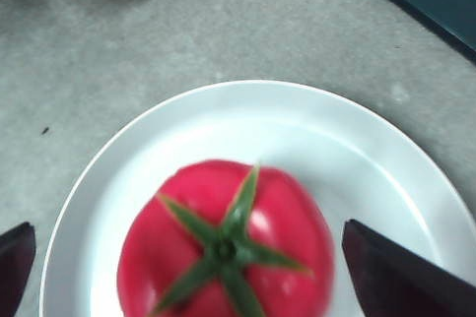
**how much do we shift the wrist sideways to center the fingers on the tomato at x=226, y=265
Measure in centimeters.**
right: 1.1

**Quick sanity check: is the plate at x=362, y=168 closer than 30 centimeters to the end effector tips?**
Yep.

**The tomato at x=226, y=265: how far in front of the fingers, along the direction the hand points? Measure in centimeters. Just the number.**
1.3

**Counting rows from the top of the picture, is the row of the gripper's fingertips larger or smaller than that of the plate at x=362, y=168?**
Larger.

